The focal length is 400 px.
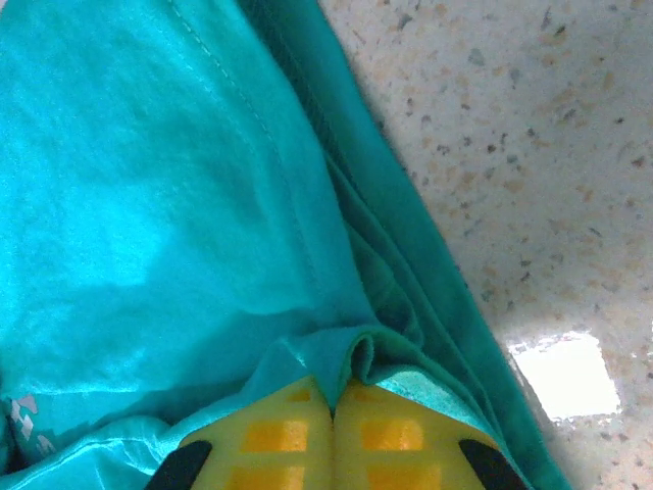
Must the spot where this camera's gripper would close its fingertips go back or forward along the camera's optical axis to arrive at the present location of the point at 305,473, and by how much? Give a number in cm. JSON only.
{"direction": "back", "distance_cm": 3.7}

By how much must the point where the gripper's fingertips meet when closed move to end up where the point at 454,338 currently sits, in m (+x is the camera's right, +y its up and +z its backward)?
(0.030, 0.012, -0.007)

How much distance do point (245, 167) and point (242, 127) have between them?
0.41 inches

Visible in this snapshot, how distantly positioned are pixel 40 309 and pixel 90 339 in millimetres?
31

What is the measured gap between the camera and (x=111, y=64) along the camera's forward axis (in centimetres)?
10.9

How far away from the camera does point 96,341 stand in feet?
0.537

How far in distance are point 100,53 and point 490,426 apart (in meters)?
0.143

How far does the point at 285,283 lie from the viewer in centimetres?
11.0

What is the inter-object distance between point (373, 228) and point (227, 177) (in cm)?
4.2

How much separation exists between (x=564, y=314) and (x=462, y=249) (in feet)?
0.087

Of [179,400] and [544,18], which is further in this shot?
[179,400]

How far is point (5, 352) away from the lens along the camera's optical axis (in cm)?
19.9

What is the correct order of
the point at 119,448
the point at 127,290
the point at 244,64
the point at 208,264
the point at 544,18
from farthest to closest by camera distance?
the point at 119,448, the point at 127,290, the point at 208,264, the point at 244,64, the point at 544,18

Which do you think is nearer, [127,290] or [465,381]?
[465,381]

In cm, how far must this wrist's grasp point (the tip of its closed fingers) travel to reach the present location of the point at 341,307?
2.2

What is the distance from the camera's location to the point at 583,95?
7.4 centimetres

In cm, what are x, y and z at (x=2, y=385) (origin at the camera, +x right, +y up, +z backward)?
(-17.4, -7.3, -21.2)

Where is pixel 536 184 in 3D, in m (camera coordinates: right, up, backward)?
(0.043, 0.014, -0.083)

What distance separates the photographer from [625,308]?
0.083 m

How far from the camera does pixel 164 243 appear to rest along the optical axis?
12.6 cm

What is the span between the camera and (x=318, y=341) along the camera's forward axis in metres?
0.097

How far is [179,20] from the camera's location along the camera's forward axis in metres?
0.095

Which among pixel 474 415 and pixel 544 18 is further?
pixel 474 415

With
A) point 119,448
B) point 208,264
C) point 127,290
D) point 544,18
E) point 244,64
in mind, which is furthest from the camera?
point 119,448

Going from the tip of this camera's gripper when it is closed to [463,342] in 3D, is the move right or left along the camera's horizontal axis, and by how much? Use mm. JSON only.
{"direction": "right", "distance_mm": 33}

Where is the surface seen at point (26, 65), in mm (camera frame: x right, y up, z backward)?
(-93, 56, -121)

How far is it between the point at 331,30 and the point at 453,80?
3.1 cm
